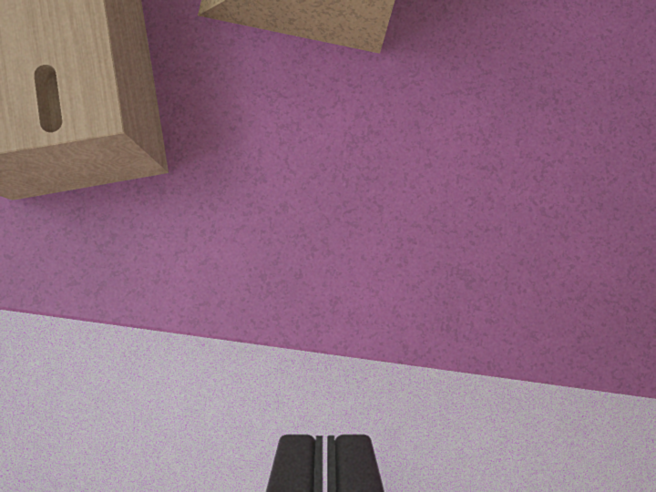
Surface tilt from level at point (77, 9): 0°
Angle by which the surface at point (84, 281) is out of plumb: 90°
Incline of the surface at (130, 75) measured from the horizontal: 90°
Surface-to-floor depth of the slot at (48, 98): 10 mm
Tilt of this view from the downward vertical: 7°
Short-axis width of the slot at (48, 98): 10 mm
